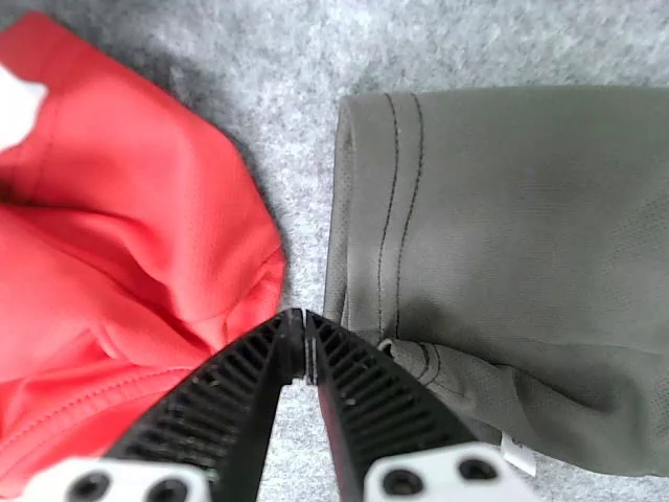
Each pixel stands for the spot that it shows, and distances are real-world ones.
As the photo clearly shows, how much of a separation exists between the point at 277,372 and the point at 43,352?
56mm

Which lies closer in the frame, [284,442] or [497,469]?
[497,469]

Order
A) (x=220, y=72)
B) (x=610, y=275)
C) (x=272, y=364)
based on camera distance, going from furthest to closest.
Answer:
(x=610, y=275), (x=220, y=72), (x=272, y=364)

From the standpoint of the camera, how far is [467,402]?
17.5 centimetres

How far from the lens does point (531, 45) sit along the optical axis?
13.1cm

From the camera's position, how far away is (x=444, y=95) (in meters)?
0.130

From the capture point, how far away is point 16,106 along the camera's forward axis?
0.293ft

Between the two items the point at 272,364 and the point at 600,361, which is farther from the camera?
the point at 600,361

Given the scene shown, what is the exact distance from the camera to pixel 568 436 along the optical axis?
184 millimetres

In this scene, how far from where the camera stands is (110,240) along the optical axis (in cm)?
13.9

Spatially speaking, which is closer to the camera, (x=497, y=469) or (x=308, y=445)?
(x=497, y=469)

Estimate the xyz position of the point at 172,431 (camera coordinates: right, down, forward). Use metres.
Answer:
(-0.027, 0.033, 0.085)

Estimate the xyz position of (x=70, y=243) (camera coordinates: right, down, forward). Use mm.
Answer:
(-70, -1, 134)

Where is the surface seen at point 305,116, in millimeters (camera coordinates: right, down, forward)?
(-5, -38, 141)

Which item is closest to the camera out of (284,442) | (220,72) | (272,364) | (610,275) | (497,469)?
(497,469)

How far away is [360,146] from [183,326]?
72 mm

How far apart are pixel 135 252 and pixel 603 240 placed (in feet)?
0.480

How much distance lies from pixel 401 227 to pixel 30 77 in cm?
10.9

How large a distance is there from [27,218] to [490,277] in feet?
0.469

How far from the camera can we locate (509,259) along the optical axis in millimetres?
159

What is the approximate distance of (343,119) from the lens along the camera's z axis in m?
0.134

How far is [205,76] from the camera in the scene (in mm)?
134

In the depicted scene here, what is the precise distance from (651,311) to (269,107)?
14.6 centimetres
